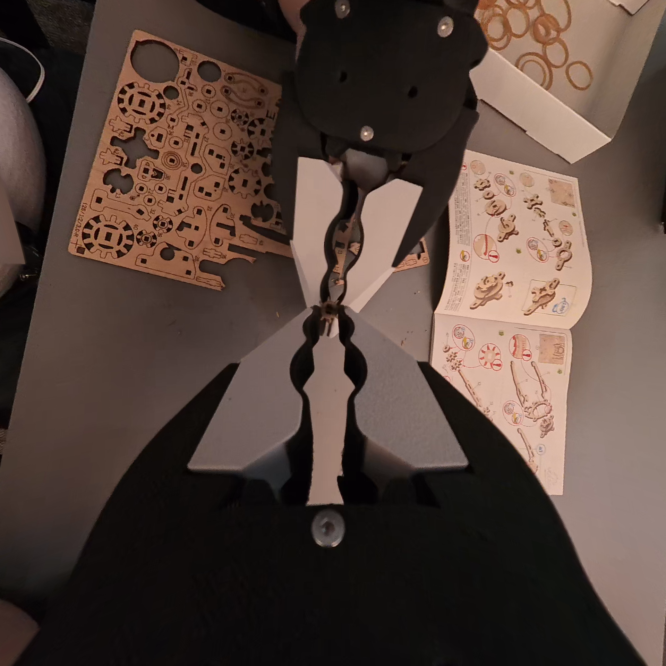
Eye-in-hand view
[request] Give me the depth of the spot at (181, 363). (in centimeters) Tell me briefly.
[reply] The spot at (181, 363) sits 19.9 cm from the camera.
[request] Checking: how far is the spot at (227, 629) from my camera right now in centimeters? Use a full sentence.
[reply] The photo places the spot at (227, 629) at a depth of 4.0 cm.
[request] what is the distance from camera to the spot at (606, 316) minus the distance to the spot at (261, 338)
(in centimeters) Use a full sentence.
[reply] The front-to-back separation from the spot at (261, 338) back to the spot at (606, 316) is 6.3 cm.
